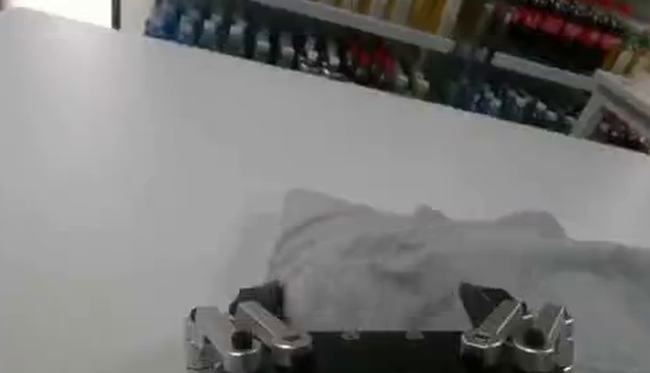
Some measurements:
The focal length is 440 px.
In this photo, does point column 423, row 32 lie less than 0.6 m from the point the shot was taken from? Format: JSON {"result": false}
Find the depth of point column 542, row 110. I need it in m. Format: JSON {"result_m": 1.46}
Let me know whether point column 647, row 106 is farther from the camera than 0.43 m. Format: JSON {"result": true}
From the camera, how far is point column 492, row 94, in m? Format: JSON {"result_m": 1.49}
How far away does point column 405, row 47 sit from the point where this was shot, in m? Format: JSON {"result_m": 1.53}
